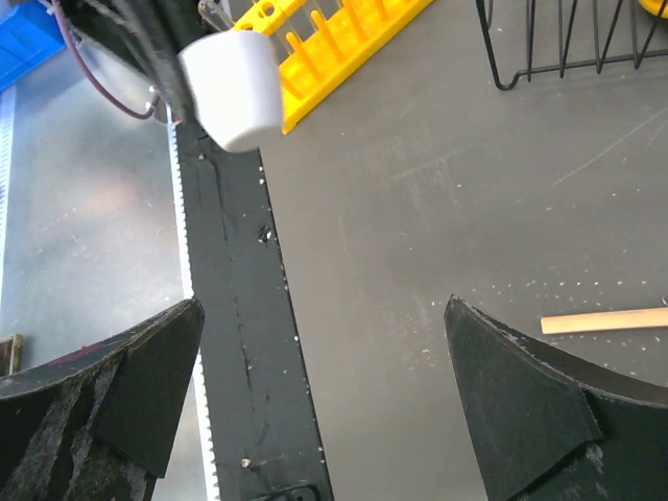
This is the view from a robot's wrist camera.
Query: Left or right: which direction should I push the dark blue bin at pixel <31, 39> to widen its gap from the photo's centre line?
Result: Left.
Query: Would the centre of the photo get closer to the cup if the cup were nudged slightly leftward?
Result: No.
